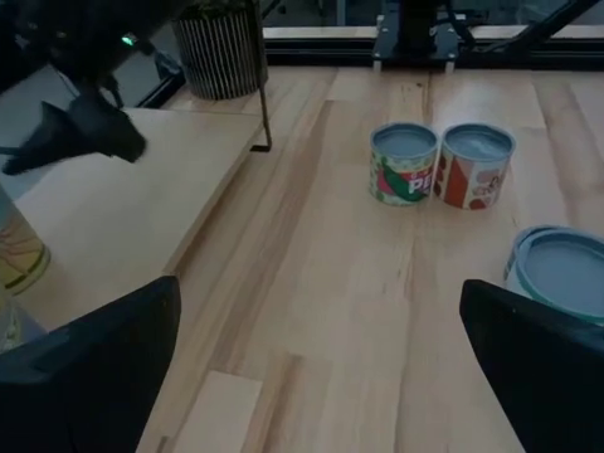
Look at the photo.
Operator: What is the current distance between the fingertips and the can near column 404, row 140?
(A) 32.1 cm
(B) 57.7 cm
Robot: A
